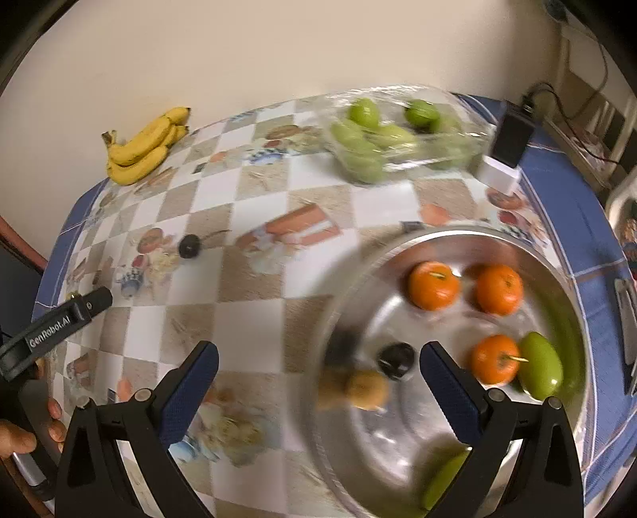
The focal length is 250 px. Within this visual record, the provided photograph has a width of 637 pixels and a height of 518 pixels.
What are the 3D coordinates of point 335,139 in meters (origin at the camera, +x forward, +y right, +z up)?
(0.232, 0.019, 0.143)

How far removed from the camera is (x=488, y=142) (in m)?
0.189

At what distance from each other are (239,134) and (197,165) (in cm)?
8.7

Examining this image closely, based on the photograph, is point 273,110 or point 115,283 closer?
point 115,283

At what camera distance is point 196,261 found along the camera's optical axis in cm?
23.7

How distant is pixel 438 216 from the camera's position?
209 mm

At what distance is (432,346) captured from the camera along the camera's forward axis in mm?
94

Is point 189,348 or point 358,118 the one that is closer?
point 189,348

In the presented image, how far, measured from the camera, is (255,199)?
0.259m

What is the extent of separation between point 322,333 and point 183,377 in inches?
3.66

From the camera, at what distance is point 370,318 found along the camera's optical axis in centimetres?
17.4

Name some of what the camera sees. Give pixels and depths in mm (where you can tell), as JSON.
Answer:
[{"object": "cloth", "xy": [190, 246], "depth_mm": 227}, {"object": "green mango", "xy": [541, 365]}, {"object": "brownish-yellow fruit", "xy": [365, 389], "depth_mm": 142}, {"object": "steel bowl", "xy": [558, 279]}]

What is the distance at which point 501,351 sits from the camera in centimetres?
12.1

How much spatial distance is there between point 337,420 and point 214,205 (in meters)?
0.261

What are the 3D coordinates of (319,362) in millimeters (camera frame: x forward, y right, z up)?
(144, 2, -54)

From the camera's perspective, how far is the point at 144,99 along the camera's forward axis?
0.308 metres

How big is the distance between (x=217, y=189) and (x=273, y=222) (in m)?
0.109

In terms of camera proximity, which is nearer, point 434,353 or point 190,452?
point 434,353
